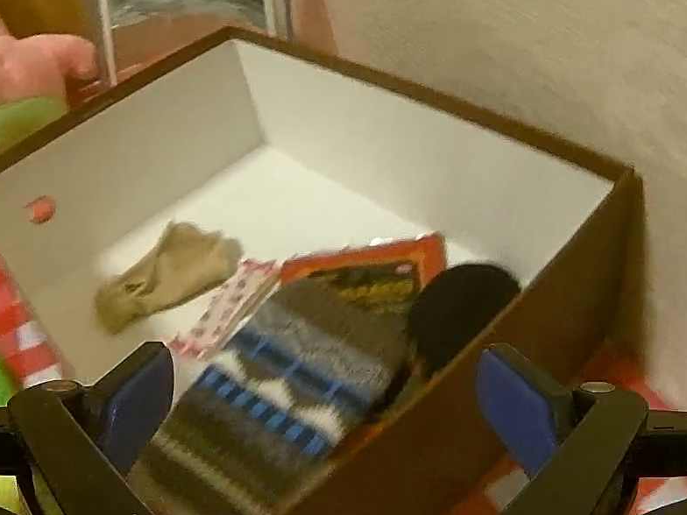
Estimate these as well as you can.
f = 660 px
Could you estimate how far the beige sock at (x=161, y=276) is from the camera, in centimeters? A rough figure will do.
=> 44 centimeters
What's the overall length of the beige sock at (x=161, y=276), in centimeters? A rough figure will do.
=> 11 centimeters
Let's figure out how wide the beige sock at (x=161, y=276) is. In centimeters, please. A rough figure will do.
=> 5 centimeters
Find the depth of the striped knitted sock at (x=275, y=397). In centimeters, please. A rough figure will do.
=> 34 centimeters
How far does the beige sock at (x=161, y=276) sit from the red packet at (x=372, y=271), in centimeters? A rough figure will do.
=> 14 centimeters
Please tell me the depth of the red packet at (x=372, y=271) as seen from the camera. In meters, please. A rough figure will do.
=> 0.43 meters
